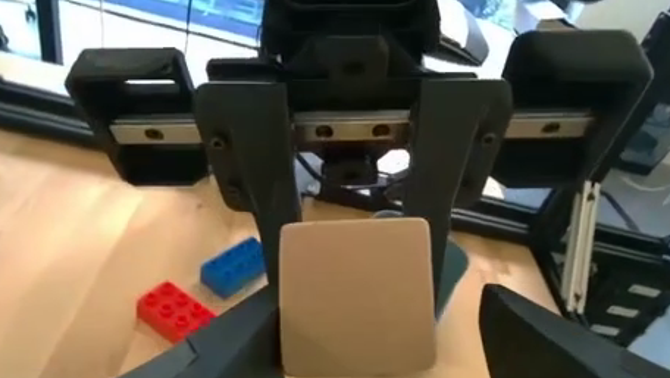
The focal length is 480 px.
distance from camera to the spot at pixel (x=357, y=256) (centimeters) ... 9.6
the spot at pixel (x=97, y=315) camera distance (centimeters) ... 37.1
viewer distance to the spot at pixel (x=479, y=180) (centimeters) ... 17.2
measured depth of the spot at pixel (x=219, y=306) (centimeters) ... 40.9
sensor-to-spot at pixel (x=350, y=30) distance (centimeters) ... 16.6
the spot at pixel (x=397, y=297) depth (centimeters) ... 9.5
